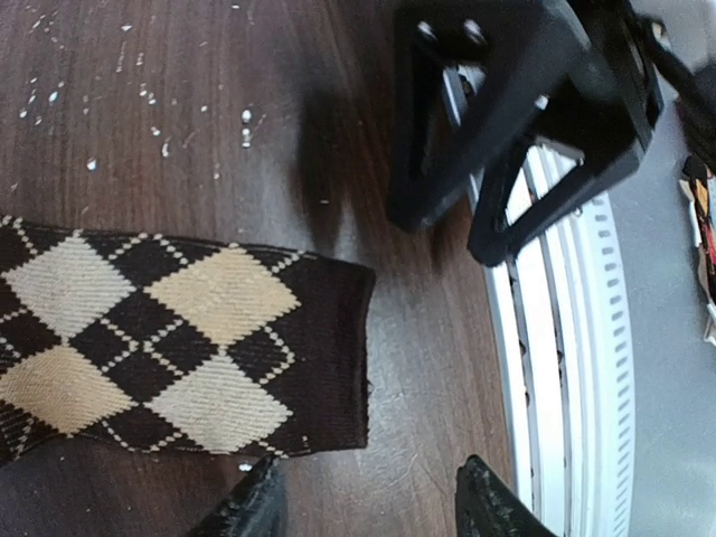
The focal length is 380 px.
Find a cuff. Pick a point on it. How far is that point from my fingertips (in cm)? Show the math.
Where the fingertips would meet: at (372, 474), depth ≈ 9.3 cm
Cuff: at (324, 347), depth ≈ 14.1 cm
Forward = object depth − fingertip depth = 14.1 − 9.3 = 4.8 cm
Right of the fingertips ≈ -1.7 cm
Down from the fingertips ≈ -2.7 cm
Straight-line distance = √(forward² + right² + down²) = √(4.8² + (-1.7)² + (-2.7)²) = 5.8 cm
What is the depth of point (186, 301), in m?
0.119
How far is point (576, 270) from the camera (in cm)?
20.4
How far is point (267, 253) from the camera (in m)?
0.134
